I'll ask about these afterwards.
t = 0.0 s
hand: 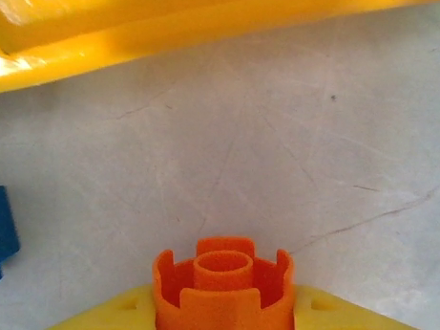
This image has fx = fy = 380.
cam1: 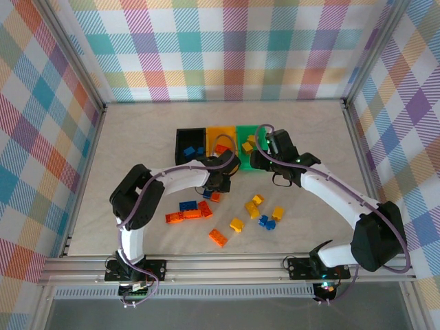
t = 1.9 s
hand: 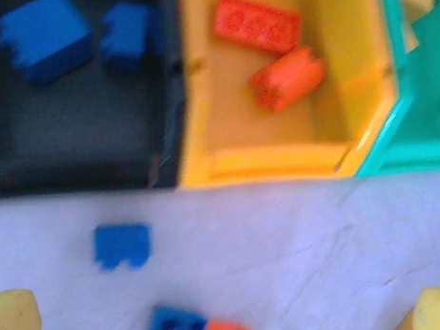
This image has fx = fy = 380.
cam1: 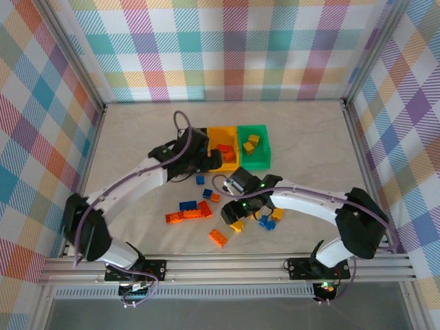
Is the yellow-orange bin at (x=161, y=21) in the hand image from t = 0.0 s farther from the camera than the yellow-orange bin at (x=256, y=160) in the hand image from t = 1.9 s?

No

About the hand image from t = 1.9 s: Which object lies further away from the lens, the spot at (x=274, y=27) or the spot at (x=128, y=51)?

The spot at (x=274, y=27)

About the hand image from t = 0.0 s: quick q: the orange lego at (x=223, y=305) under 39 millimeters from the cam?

No

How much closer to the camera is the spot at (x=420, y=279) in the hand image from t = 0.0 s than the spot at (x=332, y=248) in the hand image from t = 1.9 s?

171 millimeters

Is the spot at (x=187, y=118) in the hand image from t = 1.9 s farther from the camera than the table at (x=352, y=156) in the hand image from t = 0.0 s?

Yes

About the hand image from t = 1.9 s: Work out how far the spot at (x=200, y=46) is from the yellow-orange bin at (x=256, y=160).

76 millimeters

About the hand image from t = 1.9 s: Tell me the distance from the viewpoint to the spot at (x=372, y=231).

292 millimeters

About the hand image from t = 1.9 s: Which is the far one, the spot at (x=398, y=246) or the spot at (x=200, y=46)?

The spot at (x=398, y=246)

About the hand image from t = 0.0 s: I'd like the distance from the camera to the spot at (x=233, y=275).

74 millimeters

